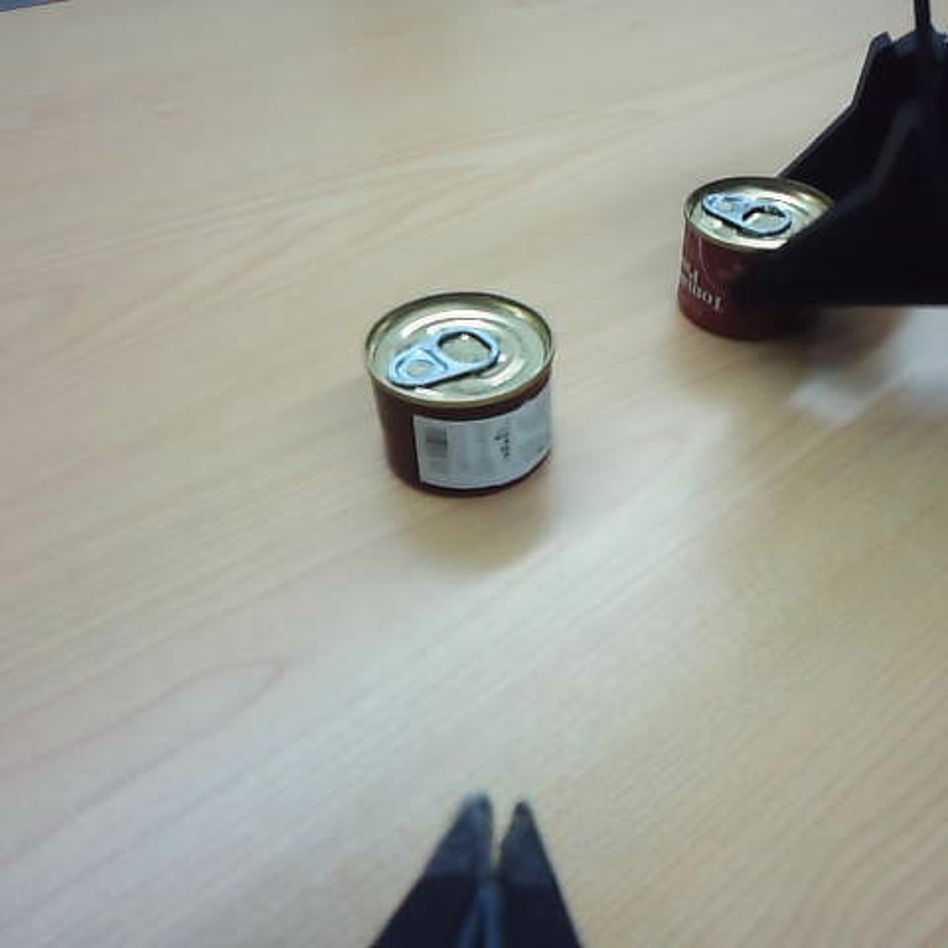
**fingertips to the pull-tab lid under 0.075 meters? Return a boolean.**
False

